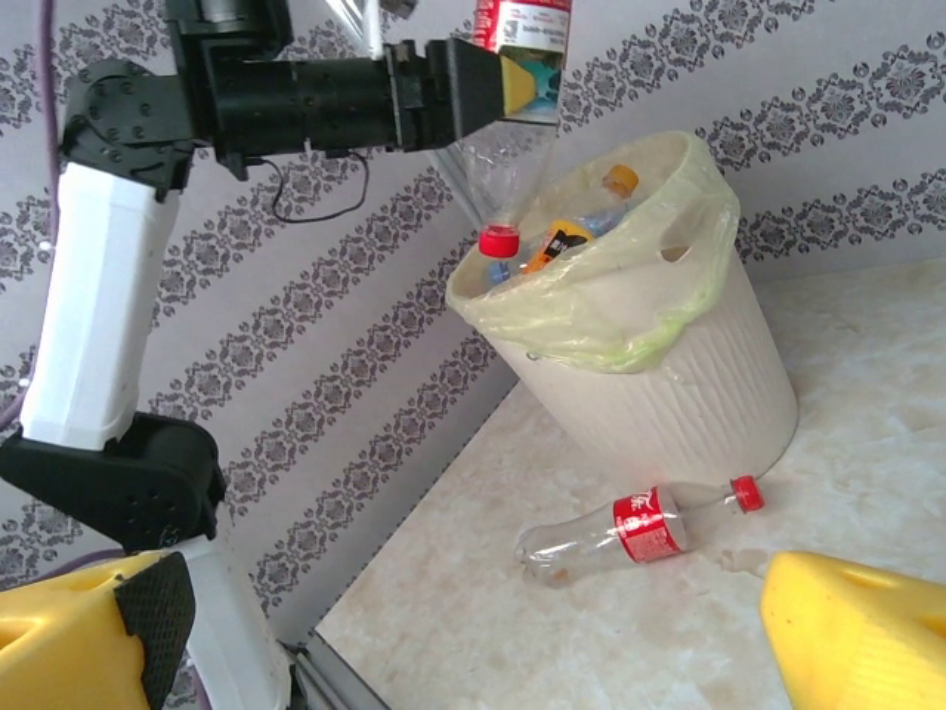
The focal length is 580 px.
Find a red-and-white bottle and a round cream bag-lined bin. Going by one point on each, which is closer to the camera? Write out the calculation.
Red-and-white bottle: at (665, 521), depth ≈ 51.6 cm
Round cream bag-lined bin: at (639, 336), depth ≈ 46.5 cm
Compare the depths: 46.5 < 51.6
Closer: round cream bag-lined bin
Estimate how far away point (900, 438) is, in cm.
49.9
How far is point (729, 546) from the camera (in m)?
0.518
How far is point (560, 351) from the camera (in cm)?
48.1
